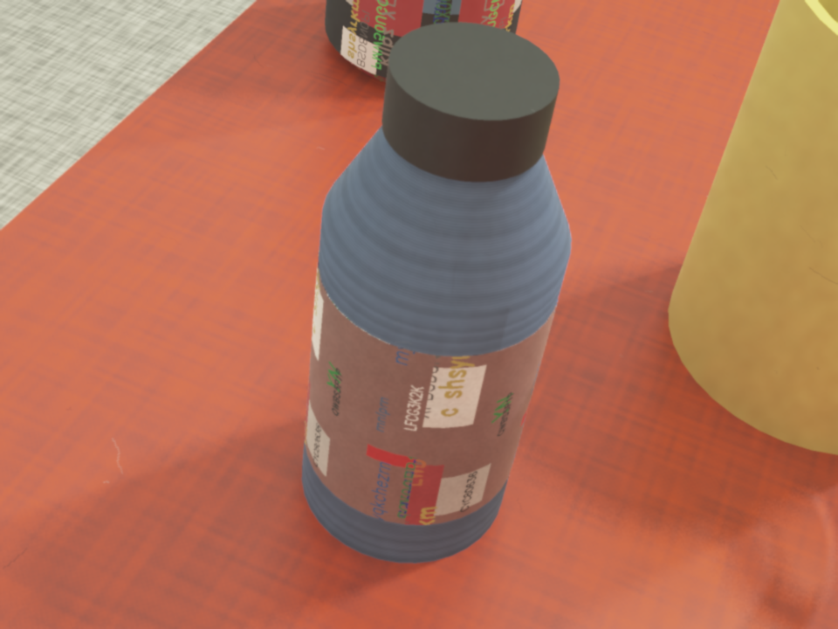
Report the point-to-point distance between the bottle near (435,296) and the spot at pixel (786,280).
0.109 m

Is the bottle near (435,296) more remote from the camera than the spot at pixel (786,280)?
nope

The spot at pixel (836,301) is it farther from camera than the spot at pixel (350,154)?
nope

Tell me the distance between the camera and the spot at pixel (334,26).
0.401 m

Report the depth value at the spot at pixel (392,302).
0.215 m

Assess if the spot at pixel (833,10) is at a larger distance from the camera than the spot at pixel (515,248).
yep

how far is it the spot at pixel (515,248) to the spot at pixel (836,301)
0.102 m

